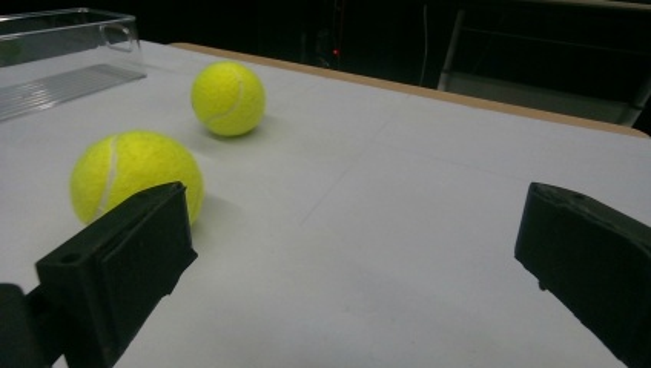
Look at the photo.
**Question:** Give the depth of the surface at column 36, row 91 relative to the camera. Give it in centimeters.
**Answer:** It's about 34.8cm away.

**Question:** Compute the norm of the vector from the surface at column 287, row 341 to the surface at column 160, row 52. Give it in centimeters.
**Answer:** roughly 53.6cm

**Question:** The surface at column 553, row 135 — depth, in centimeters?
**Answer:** Close to 34.8cm.

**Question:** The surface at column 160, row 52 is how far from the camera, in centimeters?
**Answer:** Close to 53.5cm.

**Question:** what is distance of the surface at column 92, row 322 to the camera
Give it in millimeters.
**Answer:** The camera is 56mm from the surface at column 92, row 322.

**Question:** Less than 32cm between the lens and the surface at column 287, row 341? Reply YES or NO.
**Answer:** YES

